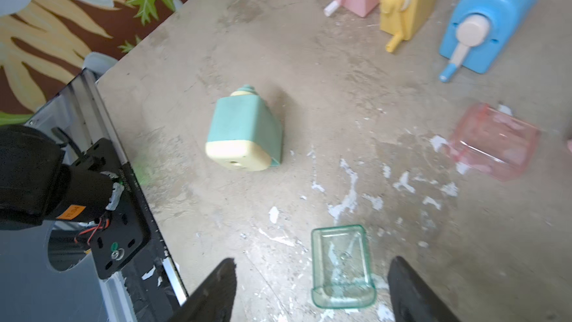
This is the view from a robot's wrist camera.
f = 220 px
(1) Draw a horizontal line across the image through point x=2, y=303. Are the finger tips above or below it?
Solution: above
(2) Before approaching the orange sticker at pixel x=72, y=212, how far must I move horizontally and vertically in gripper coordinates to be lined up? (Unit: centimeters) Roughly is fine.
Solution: left 29 centimeters / down 10 centimeters
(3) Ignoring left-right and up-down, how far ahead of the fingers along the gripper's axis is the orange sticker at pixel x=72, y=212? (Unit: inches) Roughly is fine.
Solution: 5 inches
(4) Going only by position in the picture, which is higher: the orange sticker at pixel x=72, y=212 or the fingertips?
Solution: the orange sticker at pixel x=72, y=212
